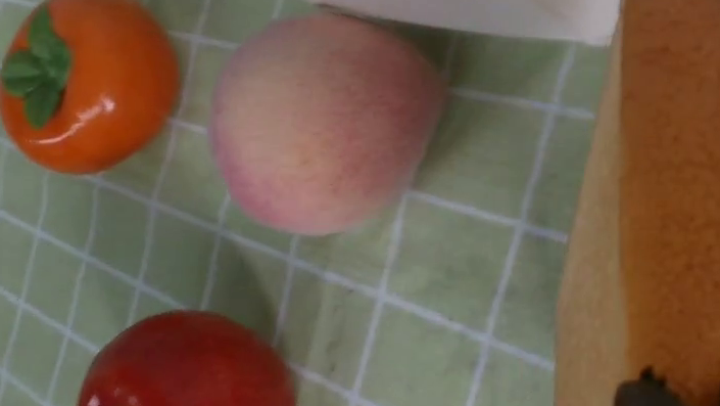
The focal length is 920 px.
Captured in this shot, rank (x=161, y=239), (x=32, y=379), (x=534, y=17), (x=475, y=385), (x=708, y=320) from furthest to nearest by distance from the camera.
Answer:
1. (x=32, y=379)
2. (x=161, y=239)
3. (x=475, y=385)
4. (x=534, y=17)
5. (x=708, y=320)

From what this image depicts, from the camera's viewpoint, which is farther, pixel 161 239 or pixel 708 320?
pixel 161 239

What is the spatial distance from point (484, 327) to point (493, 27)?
0.336ft

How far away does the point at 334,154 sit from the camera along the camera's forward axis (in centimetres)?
29.8

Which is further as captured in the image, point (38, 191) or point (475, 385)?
point (38, 191)

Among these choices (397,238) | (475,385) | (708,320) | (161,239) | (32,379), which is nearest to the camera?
(708,320)

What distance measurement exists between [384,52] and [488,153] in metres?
0.053

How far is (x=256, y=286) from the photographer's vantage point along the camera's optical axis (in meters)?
0.394

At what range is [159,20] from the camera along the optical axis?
1.514 ft

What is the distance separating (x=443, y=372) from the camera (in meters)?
0.328

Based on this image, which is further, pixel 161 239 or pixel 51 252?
pixel 51 252

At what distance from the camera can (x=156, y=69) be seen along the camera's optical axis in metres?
0.416

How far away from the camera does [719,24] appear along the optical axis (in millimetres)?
122

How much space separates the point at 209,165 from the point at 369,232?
103 millimetres

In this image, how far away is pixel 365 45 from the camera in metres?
0.306

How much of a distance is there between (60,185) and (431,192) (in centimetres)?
25.0

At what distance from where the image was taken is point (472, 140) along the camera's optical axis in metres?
0.333

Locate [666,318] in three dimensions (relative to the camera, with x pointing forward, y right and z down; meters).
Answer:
(0.107, 0.035, 0.013)

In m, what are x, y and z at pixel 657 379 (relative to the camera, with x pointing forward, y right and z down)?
(0.105, 0.033, 0.020)

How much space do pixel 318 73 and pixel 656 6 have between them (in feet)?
0.598

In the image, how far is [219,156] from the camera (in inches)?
12.38

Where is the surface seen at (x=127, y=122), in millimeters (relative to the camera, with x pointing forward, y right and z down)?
(410, -104, -36)

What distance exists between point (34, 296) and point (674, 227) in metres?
0.456
